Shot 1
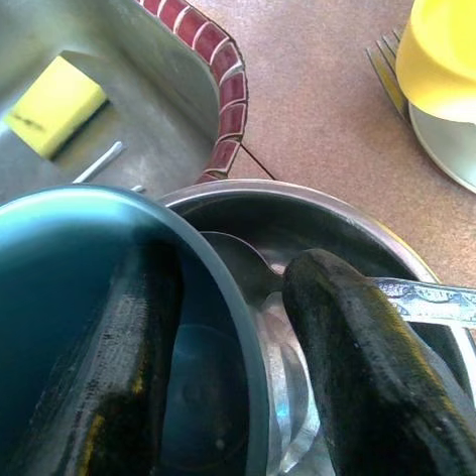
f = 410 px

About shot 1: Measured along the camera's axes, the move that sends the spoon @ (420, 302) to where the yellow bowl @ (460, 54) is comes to 6 mm right, 62 mm up and 8 mm back.
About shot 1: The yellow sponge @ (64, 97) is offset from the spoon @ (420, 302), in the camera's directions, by 199 mm left, 154 mm up and 299 mm forward.
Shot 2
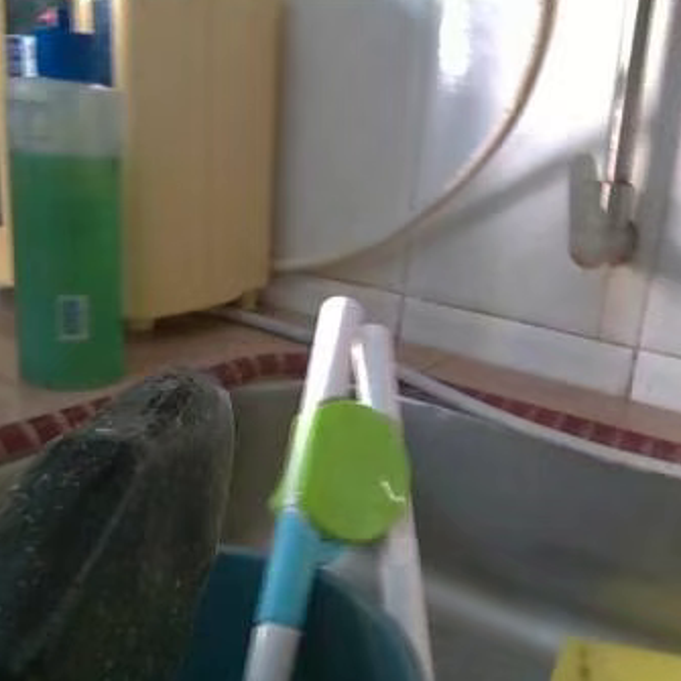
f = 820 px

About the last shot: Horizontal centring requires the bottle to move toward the right.
